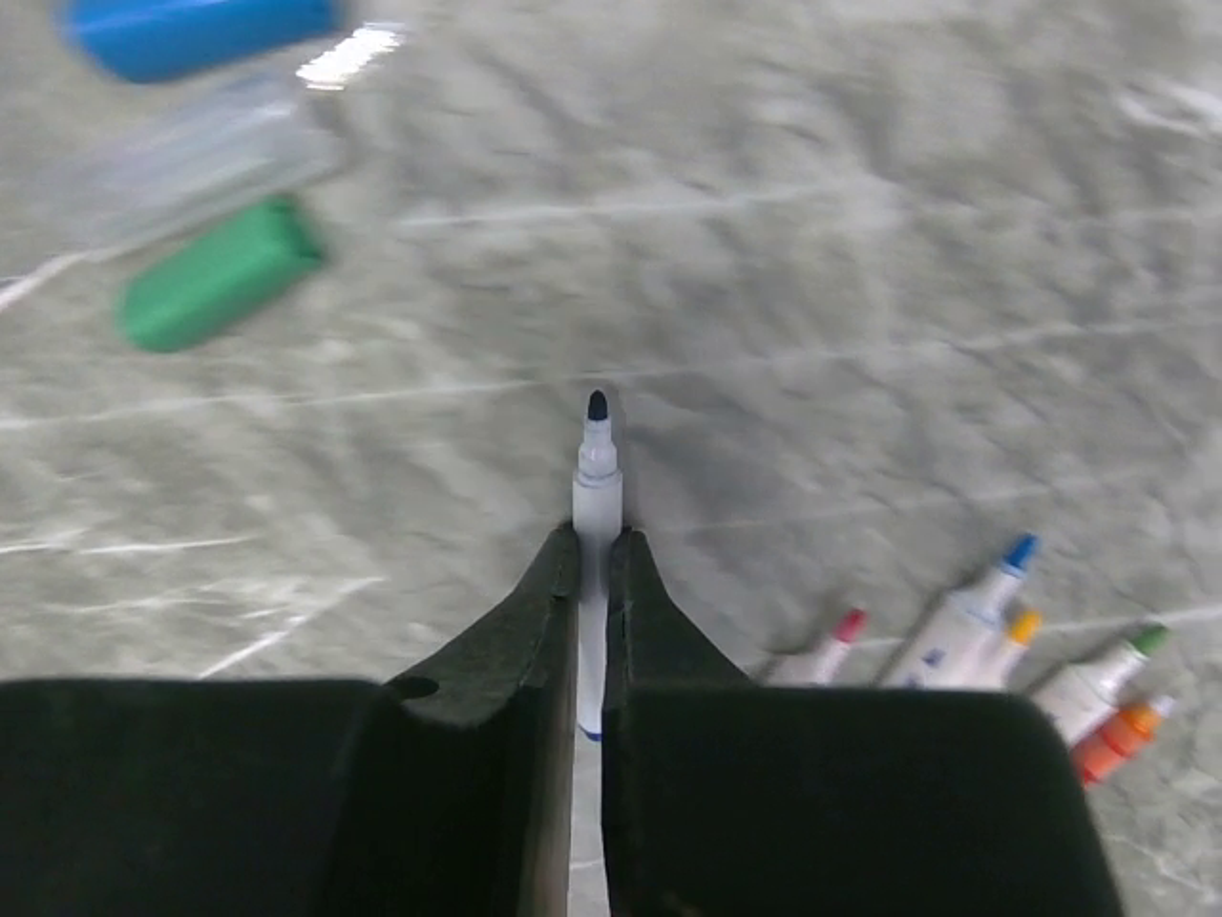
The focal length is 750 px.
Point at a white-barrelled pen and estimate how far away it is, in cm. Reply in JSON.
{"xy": [596, 478], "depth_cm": 13.7}
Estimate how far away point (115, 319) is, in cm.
12.2
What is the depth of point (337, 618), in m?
0.159
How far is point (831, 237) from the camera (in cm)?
12.0
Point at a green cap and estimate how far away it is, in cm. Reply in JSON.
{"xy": [249, 258], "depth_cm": 10.8}
